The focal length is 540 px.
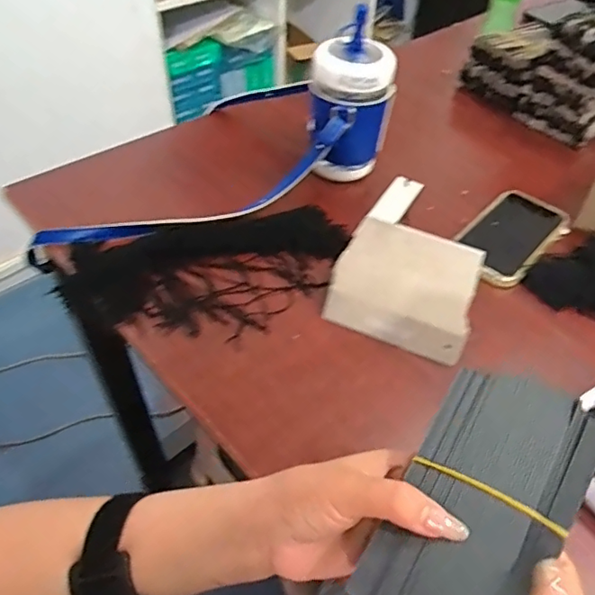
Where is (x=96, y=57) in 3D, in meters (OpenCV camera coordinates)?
(-0.571, -0.684, 1.549)

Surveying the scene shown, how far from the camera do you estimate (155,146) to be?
0.694 metres

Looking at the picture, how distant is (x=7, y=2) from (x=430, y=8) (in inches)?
66.83

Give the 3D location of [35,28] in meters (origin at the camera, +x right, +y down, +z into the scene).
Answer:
(-0.613, -0.631, 1.280)

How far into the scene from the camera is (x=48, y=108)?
4.792 feet

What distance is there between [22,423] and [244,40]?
1266mm

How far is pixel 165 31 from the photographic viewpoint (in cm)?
156.2

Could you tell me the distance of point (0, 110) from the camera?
131.4 centimetres

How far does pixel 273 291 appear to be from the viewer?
0.533 meters

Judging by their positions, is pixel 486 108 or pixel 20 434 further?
pixel 20 434

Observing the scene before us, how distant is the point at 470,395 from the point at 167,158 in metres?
0.532

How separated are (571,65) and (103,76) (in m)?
1.451

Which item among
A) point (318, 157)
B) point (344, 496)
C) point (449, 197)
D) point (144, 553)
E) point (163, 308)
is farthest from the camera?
point (449, 197)

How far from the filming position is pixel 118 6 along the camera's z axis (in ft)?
4.653

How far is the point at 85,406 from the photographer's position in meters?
1.305

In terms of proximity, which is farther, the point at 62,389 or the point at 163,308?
the point at 62,389

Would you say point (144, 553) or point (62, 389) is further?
point (62, 389)

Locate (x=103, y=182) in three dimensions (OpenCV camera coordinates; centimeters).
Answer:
(-23.5, -14.0, 66.1)

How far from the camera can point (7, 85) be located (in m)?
1.309

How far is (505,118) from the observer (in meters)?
0.802

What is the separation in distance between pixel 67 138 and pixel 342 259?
138.7 cm

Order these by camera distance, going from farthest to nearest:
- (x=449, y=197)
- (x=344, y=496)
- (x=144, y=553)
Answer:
(x=449, y=197) > (x=144, y=553) > (x=344, y=496)

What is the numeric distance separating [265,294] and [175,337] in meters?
0.095
